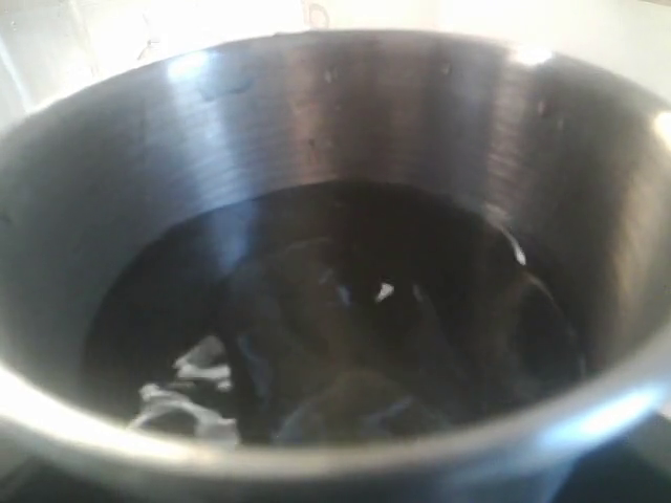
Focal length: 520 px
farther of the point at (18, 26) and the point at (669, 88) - The point at (669, 88)
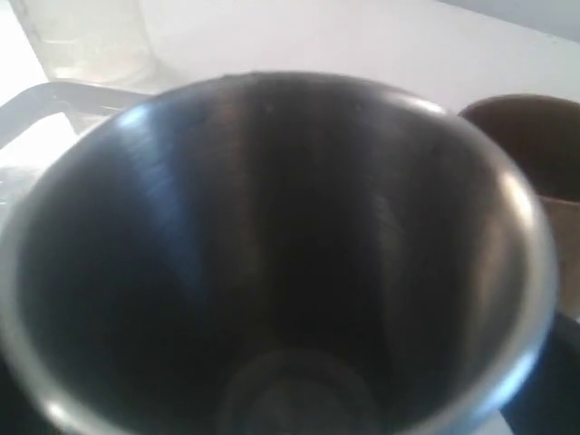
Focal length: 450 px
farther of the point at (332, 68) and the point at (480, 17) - The point at (480, 17)
